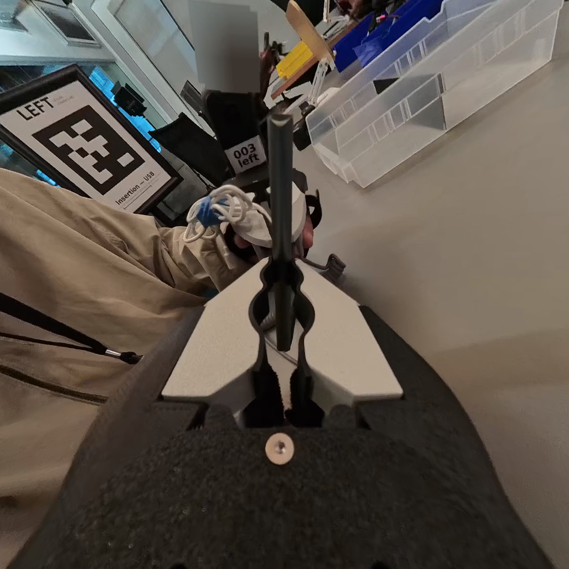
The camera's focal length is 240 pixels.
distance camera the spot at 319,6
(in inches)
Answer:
104.3 in.
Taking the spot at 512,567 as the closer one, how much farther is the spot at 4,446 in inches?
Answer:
6.7 in.
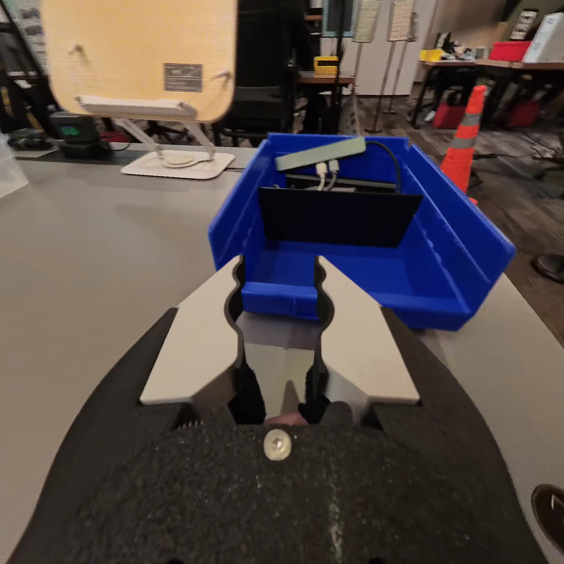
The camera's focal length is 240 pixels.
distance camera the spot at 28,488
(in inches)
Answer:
5.9 in.
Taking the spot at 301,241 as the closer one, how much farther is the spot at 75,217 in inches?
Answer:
2.1 in.
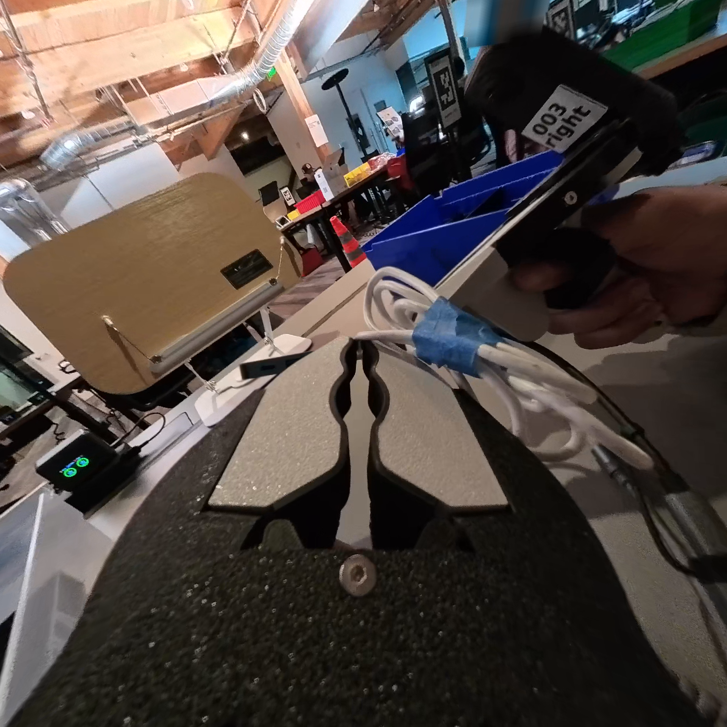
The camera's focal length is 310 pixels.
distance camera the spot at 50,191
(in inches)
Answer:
183.0 in.
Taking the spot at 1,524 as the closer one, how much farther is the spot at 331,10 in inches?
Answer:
147.9 in.
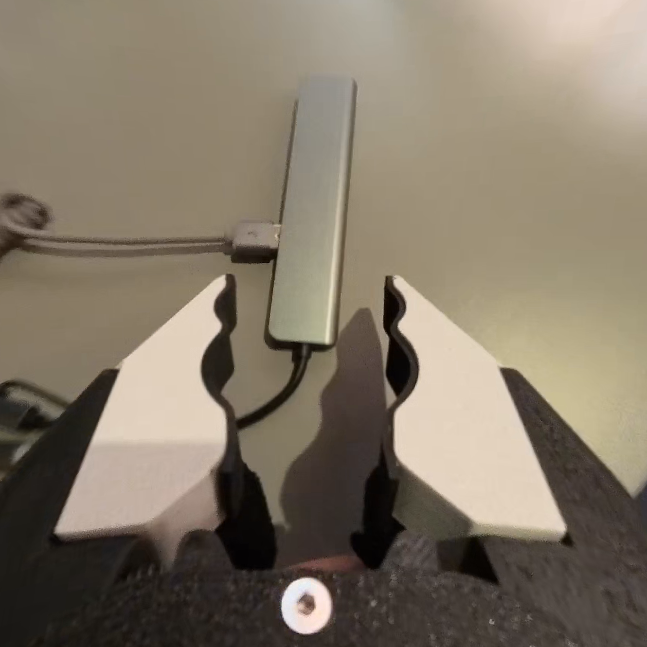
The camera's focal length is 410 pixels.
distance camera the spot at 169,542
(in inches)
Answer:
2.5 in.
